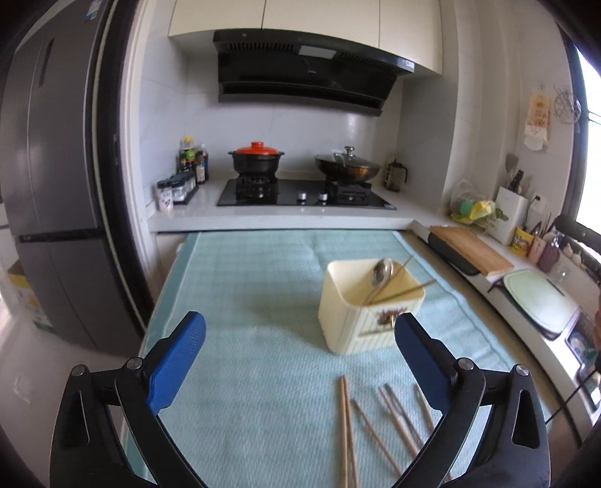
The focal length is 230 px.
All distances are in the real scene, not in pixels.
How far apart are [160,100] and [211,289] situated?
0.774 meters

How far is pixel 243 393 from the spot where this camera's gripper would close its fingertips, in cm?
27.4

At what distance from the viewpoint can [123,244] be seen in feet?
2.121

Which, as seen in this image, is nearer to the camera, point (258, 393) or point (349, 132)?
point (258, 393)

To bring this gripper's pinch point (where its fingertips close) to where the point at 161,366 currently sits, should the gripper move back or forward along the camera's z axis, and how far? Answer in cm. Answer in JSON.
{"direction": "back", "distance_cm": 6.5}

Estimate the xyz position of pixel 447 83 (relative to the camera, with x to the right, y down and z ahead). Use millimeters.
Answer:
(728, -810, 741)

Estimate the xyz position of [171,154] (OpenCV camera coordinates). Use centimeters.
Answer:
(-58.2, -43.1, 88.1)

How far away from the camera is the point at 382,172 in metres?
1.359

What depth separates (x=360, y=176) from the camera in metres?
0.963

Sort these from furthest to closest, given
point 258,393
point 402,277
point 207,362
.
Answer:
point 402,277 → point 207,362 → point 258,393

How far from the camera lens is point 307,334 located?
0.429 m

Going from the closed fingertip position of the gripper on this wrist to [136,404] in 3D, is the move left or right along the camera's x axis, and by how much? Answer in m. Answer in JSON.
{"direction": "left", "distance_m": 0.049}

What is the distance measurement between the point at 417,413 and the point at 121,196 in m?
0.924

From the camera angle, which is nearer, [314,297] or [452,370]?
[452,370]

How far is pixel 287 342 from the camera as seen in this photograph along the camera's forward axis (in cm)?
40.6

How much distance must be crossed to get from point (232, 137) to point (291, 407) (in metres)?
1.235

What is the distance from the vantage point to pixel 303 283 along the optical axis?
0.566 meters

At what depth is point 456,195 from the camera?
907 mm

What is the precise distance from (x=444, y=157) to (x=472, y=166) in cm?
19.4

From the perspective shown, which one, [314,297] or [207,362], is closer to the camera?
[207,362]

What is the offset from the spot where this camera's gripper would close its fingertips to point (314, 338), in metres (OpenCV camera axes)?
(0.030, 0.136, 0.291)

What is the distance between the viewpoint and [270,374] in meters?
0.344

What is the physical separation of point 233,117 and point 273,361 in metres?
1.181

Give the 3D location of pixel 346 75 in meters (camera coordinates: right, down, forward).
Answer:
(0.234, -0.855, 0.894)

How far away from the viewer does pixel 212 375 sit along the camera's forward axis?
326mm

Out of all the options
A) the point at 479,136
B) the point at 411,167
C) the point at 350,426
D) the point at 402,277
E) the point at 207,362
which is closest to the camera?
the point at 350,426

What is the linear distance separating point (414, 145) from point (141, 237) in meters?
1.394
